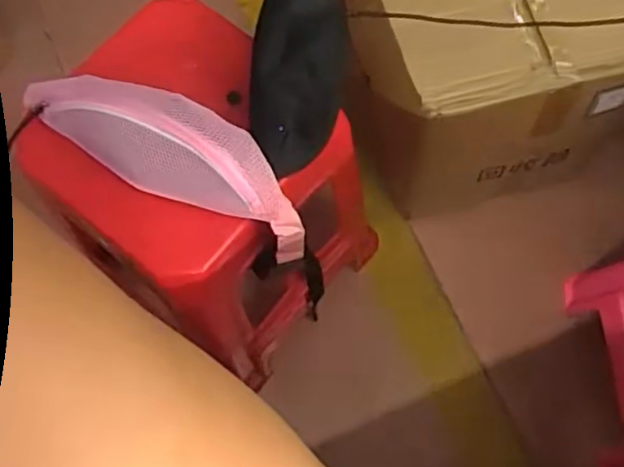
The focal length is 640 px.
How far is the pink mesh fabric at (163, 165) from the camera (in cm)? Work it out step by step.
Edge pixels: (26, 87), (304, 234)
True size: about 33.2 cm
Size in pixels = sqrt((304 - 26)^2 + (234 - 87)^2) = 314 px
Depth = focal length * true size / size in pixels = 640 * 33.2 / 314 = 67.7 cm
